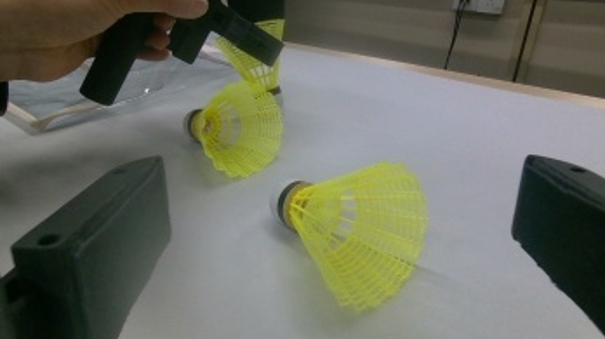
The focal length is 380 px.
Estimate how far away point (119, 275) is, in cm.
6.7
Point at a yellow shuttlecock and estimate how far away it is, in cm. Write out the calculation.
Pixel: (355, 214)
Endpoints: (335, 179), (406, 280)
Span in pixels = √((406 - 335)² + (280 - 179)²) = 123 px
Physical span ≈ 6.0 cm
Depth = focal length · physical span / span in pixels = 380 · 6.0 / 123 = 18.5 cm
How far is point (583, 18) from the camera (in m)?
1.218
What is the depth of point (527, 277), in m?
0.182
